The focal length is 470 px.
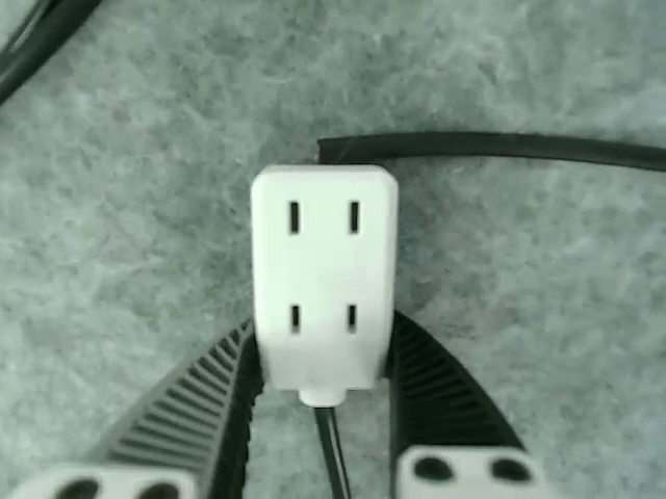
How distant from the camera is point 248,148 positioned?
113 millimetres

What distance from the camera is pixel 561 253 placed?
122 mm

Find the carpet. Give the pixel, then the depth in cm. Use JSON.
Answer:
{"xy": [125, 156], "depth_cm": 11.3}

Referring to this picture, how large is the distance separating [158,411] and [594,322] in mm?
112

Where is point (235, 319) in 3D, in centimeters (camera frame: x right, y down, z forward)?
(-2.6, 1.8, 12.5)

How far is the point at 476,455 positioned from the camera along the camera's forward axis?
76mm

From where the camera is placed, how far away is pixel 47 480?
0.070m

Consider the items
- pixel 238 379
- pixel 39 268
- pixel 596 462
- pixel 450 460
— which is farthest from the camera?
pixel 596 462

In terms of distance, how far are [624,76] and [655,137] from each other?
1.7 cm

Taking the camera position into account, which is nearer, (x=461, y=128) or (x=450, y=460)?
(x=450, y=460)

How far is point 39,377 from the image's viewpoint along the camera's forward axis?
12.8 cm

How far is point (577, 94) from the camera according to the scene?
0.366ft

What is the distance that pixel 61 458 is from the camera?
0.446 feet

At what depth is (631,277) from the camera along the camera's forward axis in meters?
0.125

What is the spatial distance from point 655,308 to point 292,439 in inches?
4.19

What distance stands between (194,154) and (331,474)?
9.7cm

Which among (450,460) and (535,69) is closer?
(450,460)

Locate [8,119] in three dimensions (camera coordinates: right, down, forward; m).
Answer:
(-0.076, -0.031, 0.110)
